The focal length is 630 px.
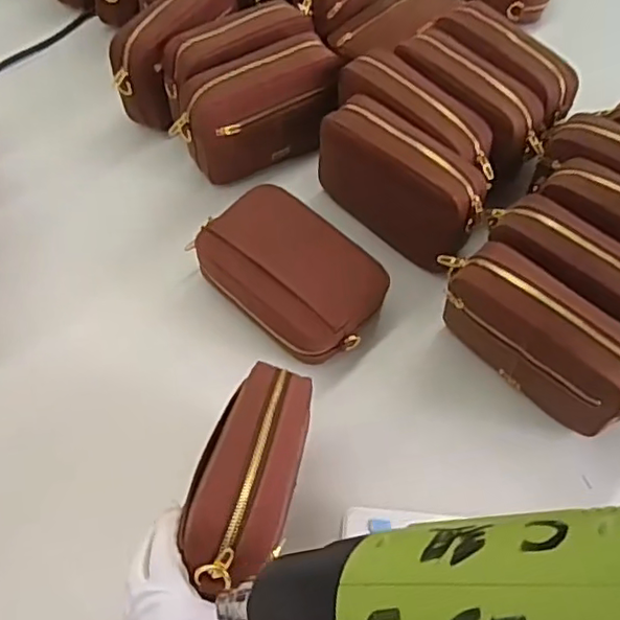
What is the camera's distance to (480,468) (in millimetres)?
618

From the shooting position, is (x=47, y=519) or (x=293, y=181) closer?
(x=47, y=519)

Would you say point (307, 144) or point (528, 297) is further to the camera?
point (307, 144)

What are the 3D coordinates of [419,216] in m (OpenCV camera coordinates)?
(0.114, -0.096, 0.661)

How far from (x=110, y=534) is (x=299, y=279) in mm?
335

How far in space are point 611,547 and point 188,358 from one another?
0.559 m

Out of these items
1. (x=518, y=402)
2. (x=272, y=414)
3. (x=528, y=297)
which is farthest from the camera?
(x=518, y=402)

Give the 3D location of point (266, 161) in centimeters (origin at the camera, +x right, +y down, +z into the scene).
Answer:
(-5.2, -17.5, 75.6)

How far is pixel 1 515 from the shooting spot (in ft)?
2.127

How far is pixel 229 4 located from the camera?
80.1cm

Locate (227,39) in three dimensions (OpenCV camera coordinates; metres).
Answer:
(-0.093, -0.303, 0.727)

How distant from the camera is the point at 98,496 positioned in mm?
665

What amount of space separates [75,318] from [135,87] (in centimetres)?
27.7

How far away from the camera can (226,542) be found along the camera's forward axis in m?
0.393

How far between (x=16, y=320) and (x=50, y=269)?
0.068 meters

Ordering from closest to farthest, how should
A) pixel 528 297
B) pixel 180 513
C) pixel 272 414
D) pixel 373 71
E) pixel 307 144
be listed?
pixel 180 513 < pixel 272 414 < pixel 528 297 < pixel 373 71 < pixel 307 144

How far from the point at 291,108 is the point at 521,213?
0.279m

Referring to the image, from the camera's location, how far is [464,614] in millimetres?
204

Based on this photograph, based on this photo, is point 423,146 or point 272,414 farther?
point 423,146

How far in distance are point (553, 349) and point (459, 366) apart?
13.0cm

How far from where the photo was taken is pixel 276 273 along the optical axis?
0.625 m

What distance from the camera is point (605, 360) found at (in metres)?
0.520

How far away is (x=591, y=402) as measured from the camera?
542 mm
